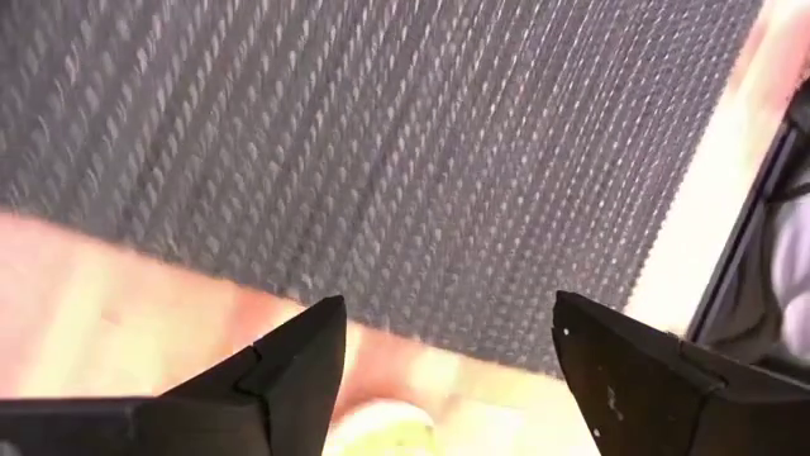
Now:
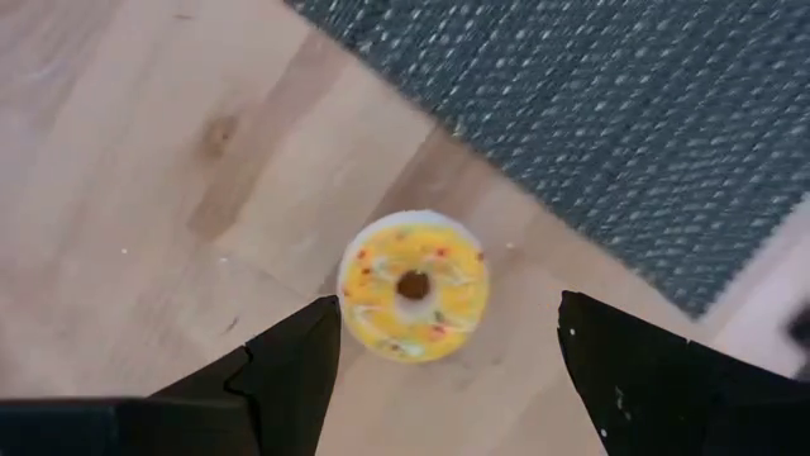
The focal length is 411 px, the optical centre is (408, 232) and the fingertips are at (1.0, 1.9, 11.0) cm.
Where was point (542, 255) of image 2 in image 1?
[472, 392]
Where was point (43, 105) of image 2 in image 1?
out of view
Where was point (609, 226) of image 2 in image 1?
[513, 351]
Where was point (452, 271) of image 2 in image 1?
out of view
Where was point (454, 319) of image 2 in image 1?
out of view
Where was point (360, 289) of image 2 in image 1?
out of view
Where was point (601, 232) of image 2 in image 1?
[509, 357]
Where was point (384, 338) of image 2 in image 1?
out of view
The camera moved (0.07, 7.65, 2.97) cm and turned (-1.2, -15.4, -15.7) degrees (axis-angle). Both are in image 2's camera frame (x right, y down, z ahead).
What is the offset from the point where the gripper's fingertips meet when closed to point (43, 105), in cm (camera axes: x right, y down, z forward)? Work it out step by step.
Match in image 1: out of view, so can't triangulate
Depth by eye: about 13.5 cm
Right of the camera = (x - centre x) * depth / focal length = (43 - 408) * 13.5 / 411 = -12.0 cm
Down from the camera = (y - centre y) * depth / focal length = (105 - 232) * 13.5 / 411 = -4.2 cm
From the fingertips = (right, down, depth) - fingertips = (-12.0, -4.2, 13.5) - (1.0, 1.9, 11.0) = (-13.0, -6.1, 2.5) cm
Would the fingertips close on that exact spot? no
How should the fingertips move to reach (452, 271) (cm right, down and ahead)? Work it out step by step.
Match in image 1: out of view, so can't triangulate
Depth by eye: about 12.6 cm
Right of the camera = (x - centre x) * depth / focal length = (452 - 408) * 12.6 / 411 = 1.3 cm
Down from the camera = (y - centre y) * depth / focal length = (271 - 232) * 12.6 / 411 = 1.2 cm
From the fingertips = (right, down, depth) - fingertips = (1.3, 1.2, 12.6) - (1.0, 1.9, 11.0) = (0.3, -0.7, 1.6) cm
Would the fingertips close on that exact spot? no
